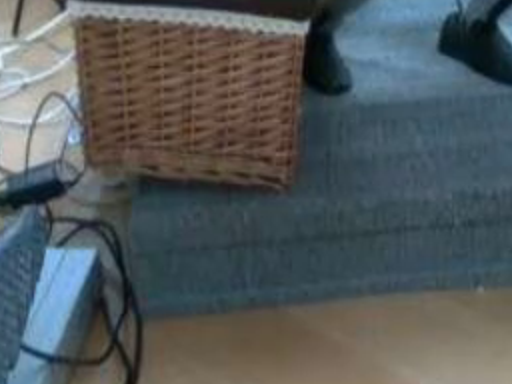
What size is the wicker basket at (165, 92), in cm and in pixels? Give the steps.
Physical span ≈ 29.0 cm
Endpoints: (80, 86), (299, 103)
Span in pixels = √((299 − 80)² + (103 − 86)²) = 220 px
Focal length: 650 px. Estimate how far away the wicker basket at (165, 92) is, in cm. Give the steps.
Depth = focal length × physical span / span in pixels = 650 × 29.0 / 220 = 85.7 cm
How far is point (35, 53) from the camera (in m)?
1.68
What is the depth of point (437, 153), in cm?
95.4
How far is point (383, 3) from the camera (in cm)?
143.5
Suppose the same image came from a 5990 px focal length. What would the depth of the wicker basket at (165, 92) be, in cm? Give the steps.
Depth = focal length × physical span / span in pixels = 5990 × 29.0 / 220 = 789.6 cm
